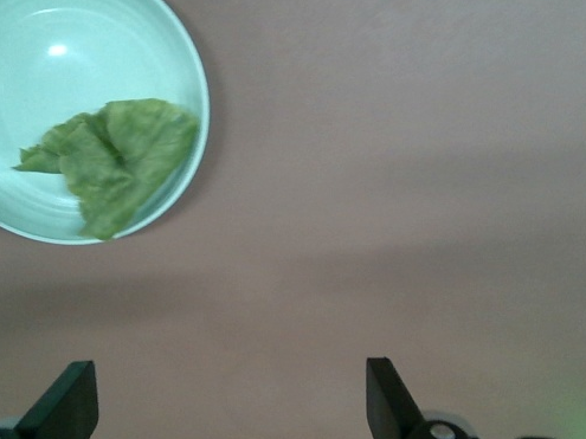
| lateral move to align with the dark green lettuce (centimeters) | left: 9 |
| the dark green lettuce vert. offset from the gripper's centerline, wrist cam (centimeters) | up: 7 |
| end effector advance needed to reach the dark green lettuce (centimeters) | 16 |
